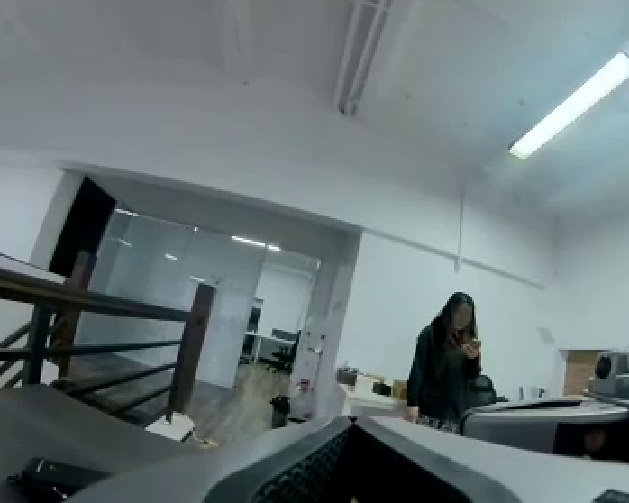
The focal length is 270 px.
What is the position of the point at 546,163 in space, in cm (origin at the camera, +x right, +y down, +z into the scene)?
(256.0, -108.9, 238.3)

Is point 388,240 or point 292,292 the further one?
point 292,292

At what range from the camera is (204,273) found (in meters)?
4.360

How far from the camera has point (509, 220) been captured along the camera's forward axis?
2717 millimetres

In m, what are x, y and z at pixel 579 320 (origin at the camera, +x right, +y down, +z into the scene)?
(2.856, 0.675, 2.071)

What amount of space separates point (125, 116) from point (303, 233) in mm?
2710

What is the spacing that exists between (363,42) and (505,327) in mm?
3130

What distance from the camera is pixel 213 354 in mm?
4058

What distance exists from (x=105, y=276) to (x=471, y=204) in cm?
546.0

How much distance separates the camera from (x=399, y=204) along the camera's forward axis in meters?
2.639

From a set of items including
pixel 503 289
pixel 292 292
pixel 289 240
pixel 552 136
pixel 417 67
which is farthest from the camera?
pixel 292 292

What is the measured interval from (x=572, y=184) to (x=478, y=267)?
66.22 inches

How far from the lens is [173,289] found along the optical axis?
4.254 meters

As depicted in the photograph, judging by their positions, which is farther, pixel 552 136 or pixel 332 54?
pixel 332 54

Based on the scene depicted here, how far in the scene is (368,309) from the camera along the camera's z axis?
2385 millimetres

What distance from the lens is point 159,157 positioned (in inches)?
103.15

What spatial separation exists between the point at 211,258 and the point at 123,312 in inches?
130.09

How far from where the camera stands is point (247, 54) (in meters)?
2.557

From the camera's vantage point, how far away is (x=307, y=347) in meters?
3.548

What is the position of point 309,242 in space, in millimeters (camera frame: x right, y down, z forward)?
(-87, -141, 4232)

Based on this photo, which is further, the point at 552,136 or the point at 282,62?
the point at 282,62

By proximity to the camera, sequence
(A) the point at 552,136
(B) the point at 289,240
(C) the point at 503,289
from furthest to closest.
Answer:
1. (B) the point at 289,240
2. (C) the point at 503,289
3. (A) the point at 552,136

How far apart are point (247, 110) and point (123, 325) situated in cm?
368.9
